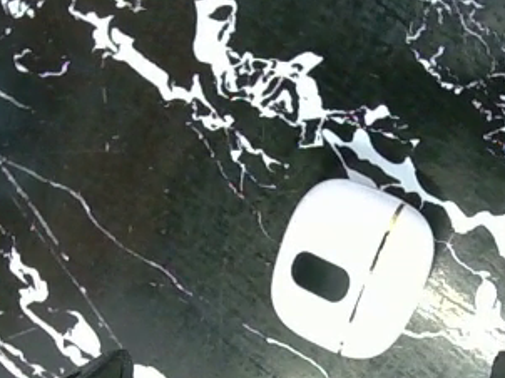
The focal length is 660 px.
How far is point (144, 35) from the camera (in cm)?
21.1
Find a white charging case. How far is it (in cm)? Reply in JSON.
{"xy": [360, 246], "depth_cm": 18.8}
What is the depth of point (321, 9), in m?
0.189
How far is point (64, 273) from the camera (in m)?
0.260
